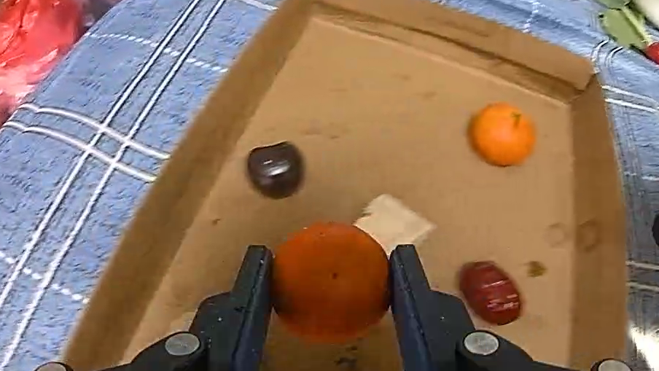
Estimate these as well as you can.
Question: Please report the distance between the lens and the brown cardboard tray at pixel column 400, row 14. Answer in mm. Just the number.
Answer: 284

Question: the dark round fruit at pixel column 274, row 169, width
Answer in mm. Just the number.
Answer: 27

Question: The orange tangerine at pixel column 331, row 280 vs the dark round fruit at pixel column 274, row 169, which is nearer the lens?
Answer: orange tangerine

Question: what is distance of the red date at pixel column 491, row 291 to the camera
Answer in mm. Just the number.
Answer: 177

